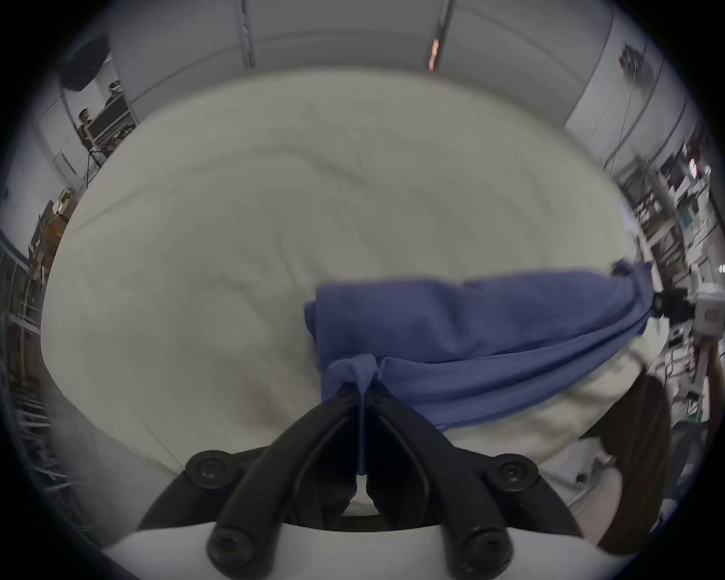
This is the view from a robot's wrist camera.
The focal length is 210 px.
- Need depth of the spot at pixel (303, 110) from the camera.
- roughly 238 mm
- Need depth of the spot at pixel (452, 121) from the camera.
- roughly 258 mm
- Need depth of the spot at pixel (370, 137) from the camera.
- roughly 228 mm
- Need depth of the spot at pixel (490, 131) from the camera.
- roughly 265 mm
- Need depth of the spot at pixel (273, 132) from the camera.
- roughly 222 mm
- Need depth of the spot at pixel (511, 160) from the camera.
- roughly 242 mm
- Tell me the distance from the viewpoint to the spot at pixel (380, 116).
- roughly 240 mm
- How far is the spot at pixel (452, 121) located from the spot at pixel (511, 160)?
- roughly 115 mm
